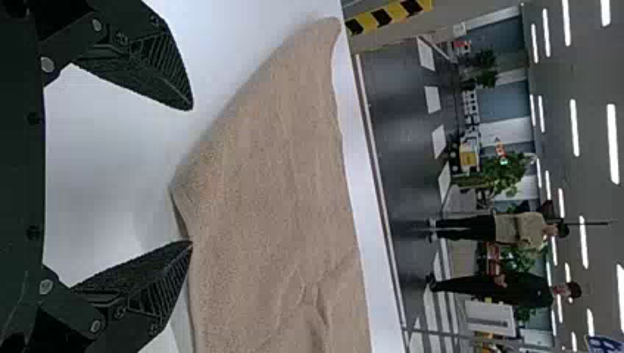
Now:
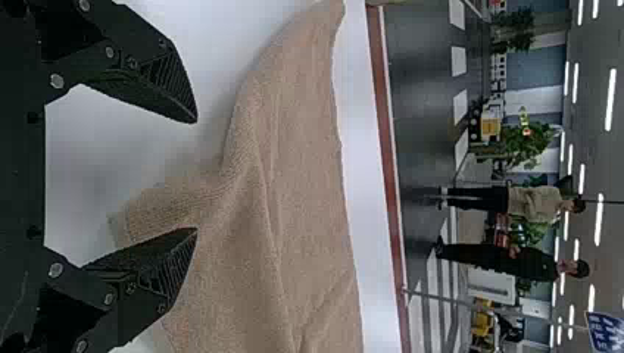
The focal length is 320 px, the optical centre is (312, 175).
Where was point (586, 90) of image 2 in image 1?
[552, 119]
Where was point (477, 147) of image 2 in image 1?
[459, 179]
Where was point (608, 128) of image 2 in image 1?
[577, 154]
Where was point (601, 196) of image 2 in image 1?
[582, 218]
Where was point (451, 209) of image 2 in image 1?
[441, 241]
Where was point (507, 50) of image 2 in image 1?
[475, 87]
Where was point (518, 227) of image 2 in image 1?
[509, 255]
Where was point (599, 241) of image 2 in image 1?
[588, 264]
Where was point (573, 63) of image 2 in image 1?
[536, 96]
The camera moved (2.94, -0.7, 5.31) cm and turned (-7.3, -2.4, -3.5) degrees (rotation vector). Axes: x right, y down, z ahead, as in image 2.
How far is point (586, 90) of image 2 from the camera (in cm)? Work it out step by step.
In image 1: (552, 119)
Lens distortion: small
Without the rotation = (552, 119) rotated by (7.3, 2.4, 3.5) degrees = (586, 89)
Disparity in y = 89 - 90 = -1 px, too small to triangulate
Depth ≈ 858.4 cm
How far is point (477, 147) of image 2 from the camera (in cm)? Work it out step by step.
In image 1: (459, 179)
Lens distortion: small
Without the rotation = (459, 179) rotated by (7.3, 2.4, 3.5) degrees = (477, 147)
Disparity in x = 477 - 477 = 0 px, too small to triangulate
Depth ≈ 790.6 cm
